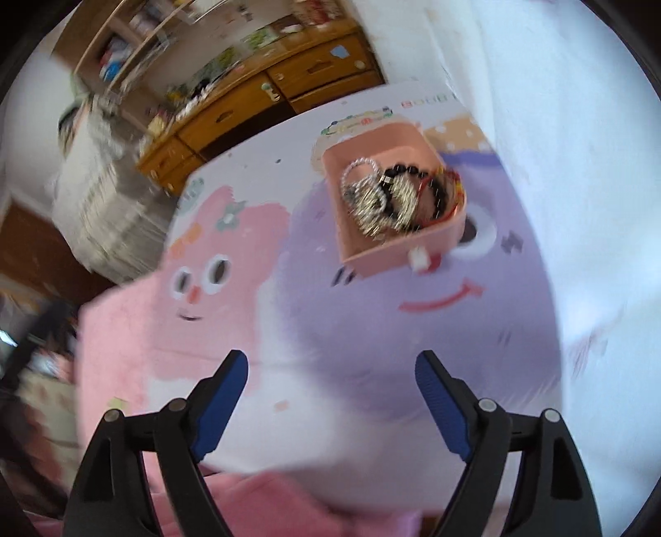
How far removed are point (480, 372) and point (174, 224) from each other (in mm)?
658

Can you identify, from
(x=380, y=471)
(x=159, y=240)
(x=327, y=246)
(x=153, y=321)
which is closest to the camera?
(x=380, y=471)

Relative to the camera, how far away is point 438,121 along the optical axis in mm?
297

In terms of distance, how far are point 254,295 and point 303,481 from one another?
0.244 meters

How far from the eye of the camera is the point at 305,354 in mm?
270

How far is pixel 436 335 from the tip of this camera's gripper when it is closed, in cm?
13.3

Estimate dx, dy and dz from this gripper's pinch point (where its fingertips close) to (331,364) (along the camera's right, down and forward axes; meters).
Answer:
(-0.002, 0.047, 0.125)

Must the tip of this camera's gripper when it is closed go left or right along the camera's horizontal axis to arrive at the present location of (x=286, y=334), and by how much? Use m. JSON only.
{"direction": "left", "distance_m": 0.053}

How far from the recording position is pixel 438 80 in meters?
0.328

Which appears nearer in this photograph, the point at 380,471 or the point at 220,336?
the point at 380,471

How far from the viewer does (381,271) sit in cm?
25.4

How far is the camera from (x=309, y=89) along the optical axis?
0.696 m

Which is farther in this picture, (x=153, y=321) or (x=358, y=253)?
(x=153, y=321)

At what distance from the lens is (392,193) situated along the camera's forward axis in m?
0.246

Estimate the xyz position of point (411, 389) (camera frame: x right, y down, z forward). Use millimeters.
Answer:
(74, 98, 213)

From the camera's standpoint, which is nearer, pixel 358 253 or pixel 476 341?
pixel 476 341

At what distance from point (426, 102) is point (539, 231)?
0.946 feet

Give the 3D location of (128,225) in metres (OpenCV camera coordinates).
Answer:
(-1.258, -0.363, 1.157)

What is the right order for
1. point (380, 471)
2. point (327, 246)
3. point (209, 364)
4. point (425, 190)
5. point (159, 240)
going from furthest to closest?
point (159, 240), point (209, 364), point (327, 246), point (425, 190), point (380, 471)

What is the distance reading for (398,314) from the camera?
24.2 centimetres

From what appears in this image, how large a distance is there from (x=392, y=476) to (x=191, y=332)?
1.174 feet

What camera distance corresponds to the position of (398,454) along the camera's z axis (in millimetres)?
195

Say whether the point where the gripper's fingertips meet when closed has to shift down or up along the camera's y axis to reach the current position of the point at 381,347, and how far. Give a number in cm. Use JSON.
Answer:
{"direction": "down", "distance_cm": 2.5}

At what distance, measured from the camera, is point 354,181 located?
315 mm

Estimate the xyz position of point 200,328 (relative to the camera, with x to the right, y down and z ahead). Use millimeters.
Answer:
(-208, 70, 359)

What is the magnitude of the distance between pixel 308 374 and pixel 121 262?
210.4 centimetres
